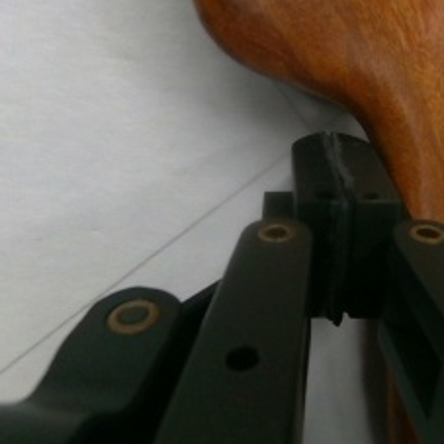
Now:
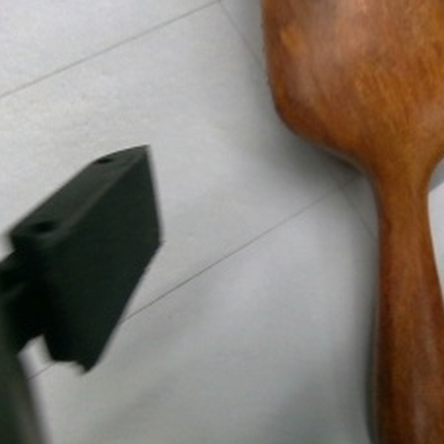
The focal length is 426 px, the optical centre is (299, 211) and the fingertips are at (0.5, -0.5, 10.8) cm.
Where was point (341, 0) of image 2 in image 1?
out of view
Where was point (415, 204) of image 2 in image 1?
[441, 162]
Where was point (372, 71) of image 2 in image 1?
out of view
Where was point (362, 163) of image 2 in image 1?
[356, 103]
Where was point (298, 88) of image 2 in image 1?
out of view
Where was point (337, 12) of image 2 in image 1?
out of view
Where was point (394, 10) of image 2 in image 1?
out of view
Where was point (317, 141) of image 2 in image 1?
[278, 72]
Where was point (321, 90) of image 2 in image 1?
out of view
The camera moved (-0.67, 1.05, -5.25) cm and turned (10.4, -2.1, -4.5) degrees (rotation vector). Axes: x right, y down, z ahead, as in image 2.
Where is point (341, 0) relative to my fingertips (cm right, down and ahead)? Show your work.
Same point in image 1: out of view, so can't triangulate
Depth ≈ 13.1 cm
Right of the camera = (x − centre x) × depth / focal length = (341 − 299) × 13.1 / 426 = 1.3 cm
Down from the camera = (y − centre y) × depth / focal length = (0 − 211) × 13.1 / 426 = -6.5 cm
Offset = (right, down, depth) − fingertips = (1.3, -6.5, 13.1) − (0.5, -0.5, 10.8) = (0.8, -6.0, 2.3) cm
Between the fingers? no
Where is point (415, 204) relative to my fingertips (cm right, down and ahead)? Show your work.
Same point in image 1: (441, 162)
Lens distortion: small
Without the rotation = (441, 162) rotated by (-10.4, 2.1, 4.5) degrees = (459, 251)
Parallax in y = 251 − 204 = 47 px
Pixels from centre = 251 − 211 = 40 px
Depth = (focal length × move down − pixels from centre × move ahead) / parallax = (426 × 1.05 − 40 × (-5.25)) / 47 = (447.3 − (-210)) / 47 = 657.3 / 47 = 14.0 cm
Right of the camera = (x − centre x) × depth / focal length = (415 − 299) × 14.0 / 426 = 3.8 cm
Down from the camera = (y − centre y) × depth / focal length = (204 − 211) × 14.0 / 426 = -0.2 cm
Offset = (right, down, depth) − fingertips = (3.8, -0.2, 14.0) − (0.5, -0.5, 10.8) = (3.3, 0.3, 3.2) cm
Between the fingers? no
